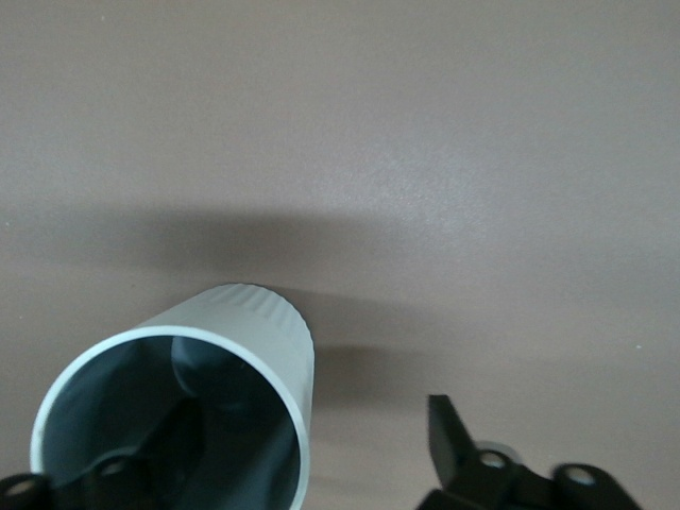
Determine whether the cup at (268, 338) is within 55 mm of the end-effector fingertips.
Answer: Yes
